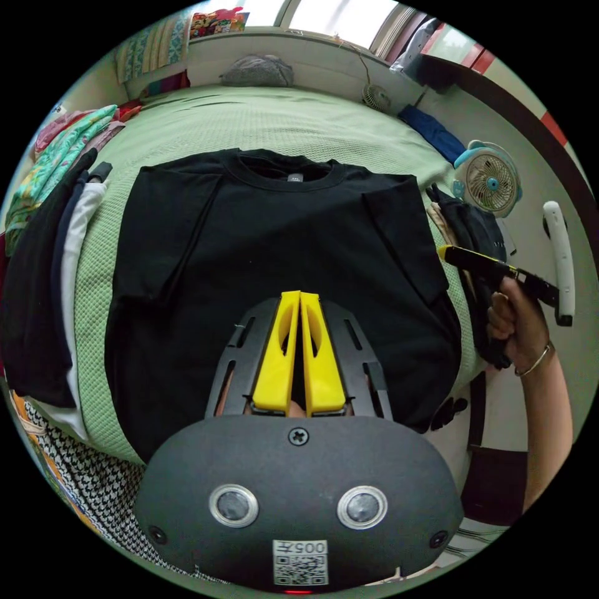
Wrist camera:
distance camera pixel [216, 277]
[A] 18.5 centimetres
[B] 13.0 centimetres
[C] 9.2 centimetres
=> [A]
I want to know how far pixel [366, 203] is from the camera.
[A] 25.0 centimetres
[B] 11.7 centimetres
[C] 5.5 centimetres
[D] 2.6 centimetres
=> [A]
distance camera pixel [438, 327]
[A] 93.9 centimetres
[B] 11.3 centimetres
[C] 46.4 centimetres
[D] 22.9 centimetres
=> [D]
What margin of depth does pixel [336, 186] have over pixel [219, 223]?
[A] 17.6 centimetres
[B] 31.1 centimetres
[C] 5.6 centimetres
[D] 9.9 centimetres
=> [C]
